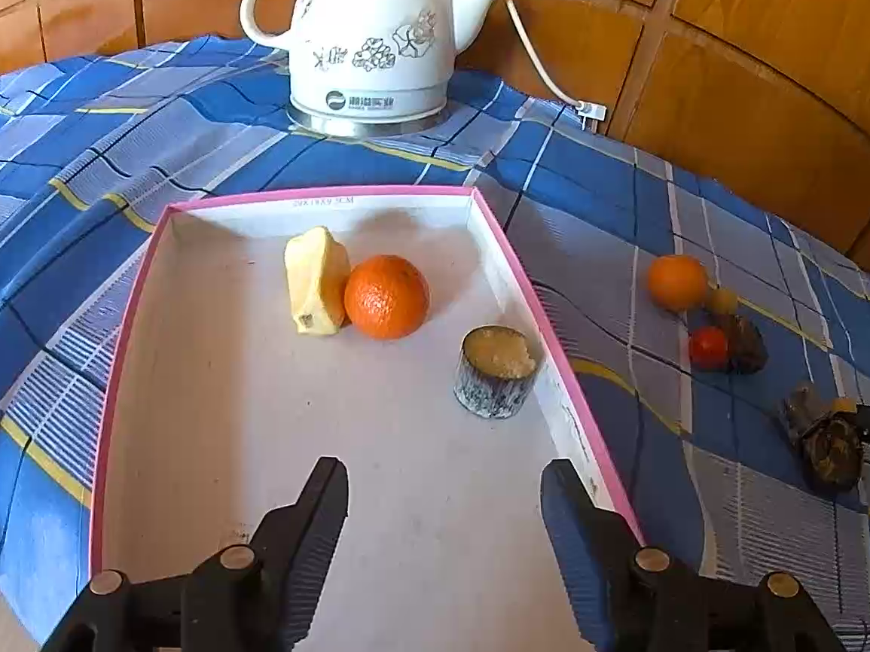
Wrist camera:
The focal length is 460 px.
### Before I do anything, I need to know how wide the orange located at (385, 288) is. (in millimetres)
About 37 millimetres, judging by the image.

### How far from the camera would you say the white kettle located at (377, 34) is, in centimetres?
The white kettle located at (377, 34) sits about 29.4 centimetres away.

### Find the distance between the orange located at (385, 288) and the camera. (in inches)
It's 7.8 inches away.

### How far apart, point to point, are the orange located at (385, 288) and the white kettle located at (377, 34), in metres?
That's roughly 0.237 metres.

